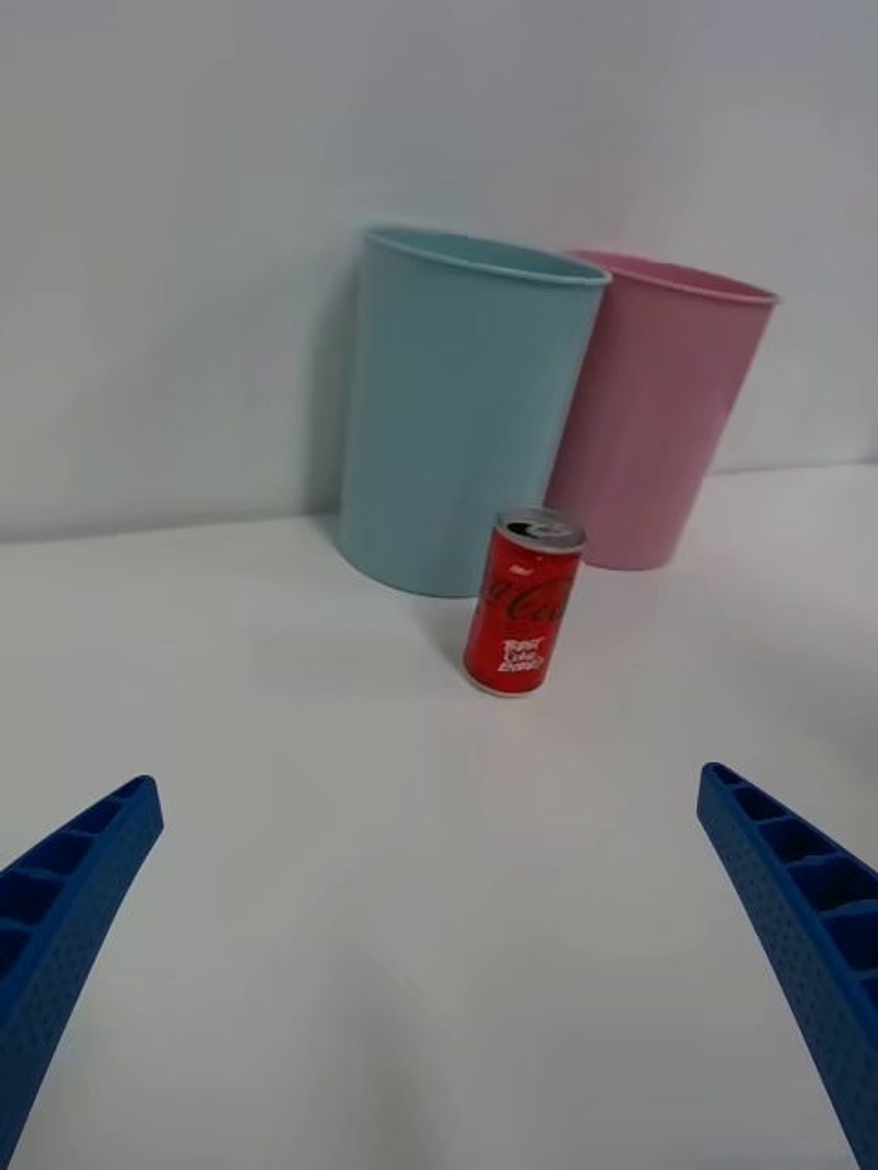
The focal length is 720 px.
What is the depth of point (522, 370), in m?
0.438
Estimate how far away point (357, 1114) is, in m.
0.223
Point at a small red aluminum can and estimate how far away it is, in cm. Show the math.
Location: (529, 578)
Endpoints: (494, 692), (546, 511)
Span in the image = √((546 - 494)² + (692 - 511)²) = 188 px
Real span ≈ 11.1 cm
Distance from the camera = focal length · real span / span in the image = 720 · 11.1 / 188 = 42.5 cm
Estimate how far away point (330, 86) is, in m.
0.445
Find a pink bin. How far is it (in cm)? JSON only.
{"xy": [659, 375], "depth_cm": 51.5}
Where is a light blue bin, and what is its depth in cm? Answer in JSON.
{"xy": [465, 384], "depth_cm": 43.8}
